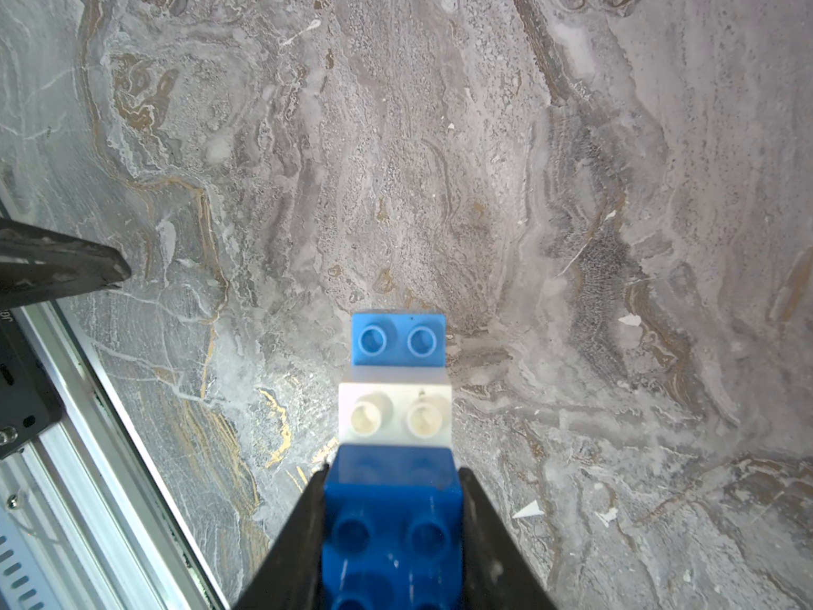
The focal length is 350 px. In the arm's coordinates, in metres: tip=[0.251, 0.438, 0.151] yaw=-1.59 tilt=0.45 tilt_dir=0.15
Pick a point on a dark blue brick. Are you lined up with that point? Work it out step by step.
Dark blue brick: at (390, 531)
Spot straight below the gripper: (397, 491)
Error right in the picture ≈ -0.001 m
Error up in the picture ≈ 0.000 m
Picture right, in the arm's axes = (cos(yaw), sin(yaw)) = (cos(-1.59), sin(-1.59)) = (-0.019, -1.000)
Picture up, in the arm's axes = (-sin(yaw), cos(yaw)) = (1.000, -0.019)
Move = error right · picture right + error up · picture up = -0.001 · (-0.019, -1.000) + 0.000 · (1.000, -0.019) = (0.000, 0.001) m
Goal = tip + move = (0.251, 0.438) + (0.000, 0.001) = (0.251, 0.439) m
Length of the move = √(0.000² + 0.001²) = 0.001 m
Lined up (within 0.02 m)? 0.001 < 0.02, so yes
